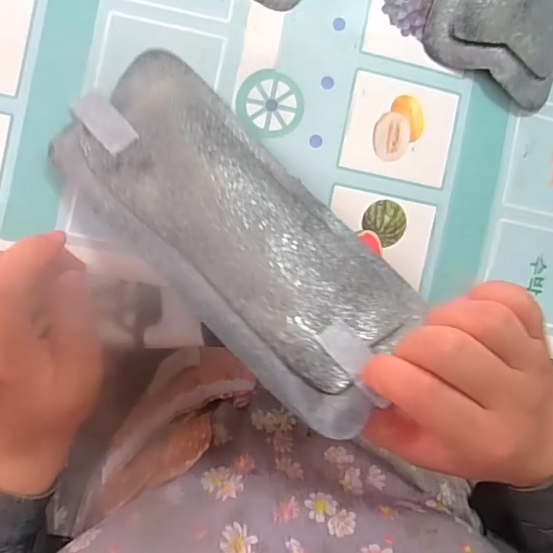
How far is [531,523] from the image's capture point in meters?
0.306

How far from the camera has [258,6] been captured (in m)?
0.302

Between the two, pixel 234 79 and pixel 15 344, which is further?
pixel 234 79

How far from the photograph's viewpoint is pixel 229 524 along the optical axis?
0.277m

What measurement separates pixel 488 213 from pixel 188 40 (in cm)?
21.6

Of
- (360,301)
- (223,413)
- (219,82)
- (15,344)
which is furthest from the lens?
(223,413)

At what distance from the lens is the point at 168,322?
0.310 m

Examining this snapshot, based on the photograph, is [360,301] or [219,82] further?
[219,82]

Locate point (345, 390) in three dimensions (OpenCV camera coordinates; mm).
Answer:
(33, 55, 252)

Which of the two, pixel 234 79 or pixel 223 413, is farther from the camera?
pixel 223 413

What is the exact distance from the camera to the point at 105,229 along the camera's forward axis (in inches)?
11.19

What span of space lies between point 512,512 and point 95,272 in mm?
292

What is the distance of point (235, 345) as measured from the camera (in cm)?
26.2

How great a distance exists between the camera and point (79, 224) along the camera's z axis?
29.9 centimetres

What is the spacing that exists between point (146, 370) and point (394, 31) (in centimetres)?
34.8

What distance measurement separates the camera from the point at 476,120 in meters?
0.322

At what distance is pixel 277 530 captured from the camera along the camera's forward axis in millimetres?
278

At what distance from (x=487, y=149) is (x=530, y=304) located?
13.8 cm

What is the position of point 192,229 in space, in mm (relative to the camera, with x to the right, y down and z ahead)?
(-45, -26, 274)

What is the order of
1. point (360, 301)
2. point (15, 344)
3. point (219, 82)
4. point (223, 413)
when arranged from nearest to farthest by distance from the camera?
1. point (15, 344)
2. point (360, 301)
3. point (219, 82)
4. point (223, 413)

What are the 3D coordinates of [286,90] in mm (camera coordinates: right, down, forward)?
(6, -113, 306)

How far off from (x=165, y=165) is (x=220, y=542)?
7.86 inches

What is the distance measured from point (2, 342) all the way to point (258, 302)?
121 mm
